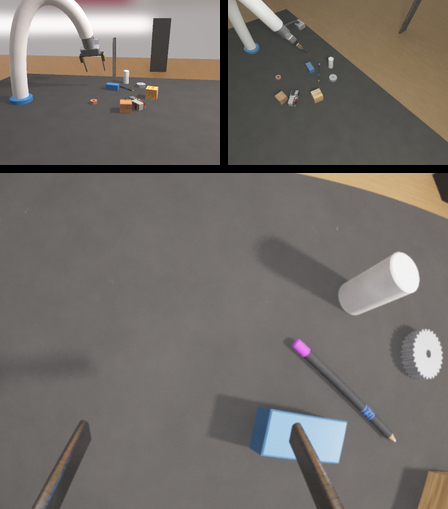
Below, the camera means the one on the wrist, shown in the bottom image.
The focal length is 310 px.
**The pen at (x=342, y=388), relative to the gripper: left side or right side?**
right

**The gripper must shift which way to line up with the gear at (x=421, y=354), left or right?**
right

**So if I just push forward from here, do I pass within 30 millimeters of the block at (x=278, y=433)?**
No

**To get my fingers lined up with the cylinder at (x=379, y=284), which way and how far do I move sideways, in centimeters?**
13.2 right

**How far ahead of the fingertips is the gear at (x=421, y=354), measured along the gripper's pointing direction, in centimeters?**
10.3

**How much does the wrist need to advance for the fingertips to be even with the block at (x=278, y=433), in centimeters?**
5.4

